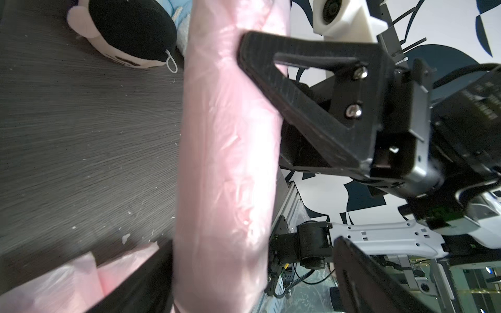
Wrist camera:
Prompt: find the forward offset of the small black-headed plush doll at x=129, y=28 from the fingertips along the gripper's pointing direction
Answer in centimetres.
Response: 19.1

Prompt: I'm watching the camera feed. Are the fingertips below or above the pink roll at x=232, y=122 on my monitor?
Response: below

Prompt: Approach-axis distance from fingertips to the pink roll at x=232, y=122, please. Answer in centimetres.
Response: 1.0

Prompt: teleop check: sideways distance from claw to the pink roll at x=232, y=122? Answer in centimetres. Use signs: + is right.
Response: -1.0

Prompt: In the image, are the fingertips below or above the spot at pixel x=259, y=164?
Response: below

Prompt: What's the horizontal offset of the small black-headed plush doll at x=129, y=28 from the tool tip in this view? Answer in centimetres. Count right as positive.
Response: -15.4

